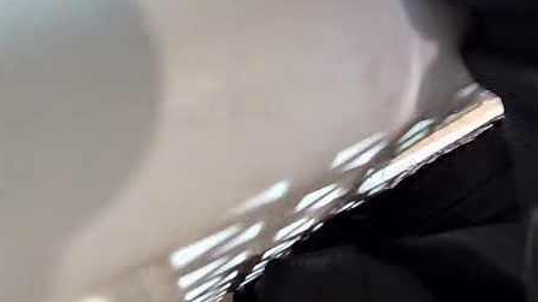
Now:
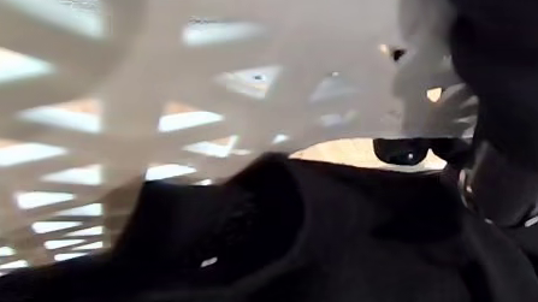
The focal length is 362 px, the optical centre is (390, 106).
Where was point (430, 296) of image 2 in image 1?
out of view
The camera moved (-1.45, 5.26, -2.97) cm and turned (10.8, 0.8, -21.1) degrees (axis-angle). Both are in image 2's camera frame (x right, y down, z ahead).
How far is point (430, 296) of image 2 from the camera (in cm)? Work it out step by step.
Same point in image 1: out of view, so can't triangulate
Depth ≈ 11.0 cm
